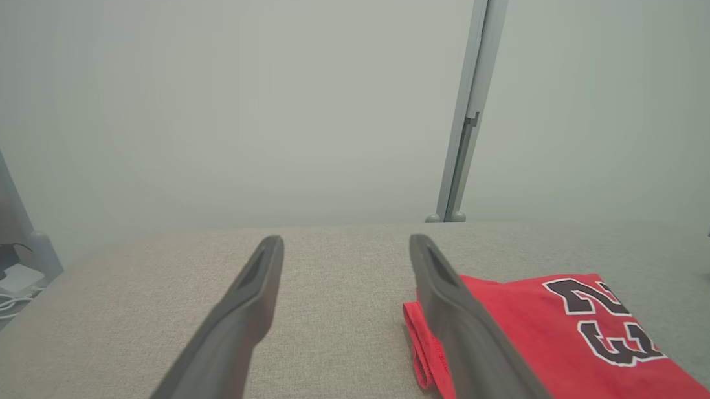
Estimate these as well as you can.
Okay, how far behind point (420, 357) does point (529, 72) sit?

Approximately 48 cm.

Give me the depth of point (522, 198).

Approximately 88 cm.

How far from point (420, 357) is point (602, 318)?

Approximately 17 cm.

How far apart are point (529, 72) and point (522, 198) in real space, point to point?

Approximately 33 cm.

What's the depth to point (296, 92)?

Approximately 68 cm.

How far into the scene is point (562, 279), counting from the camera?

Approximately 31 cm.

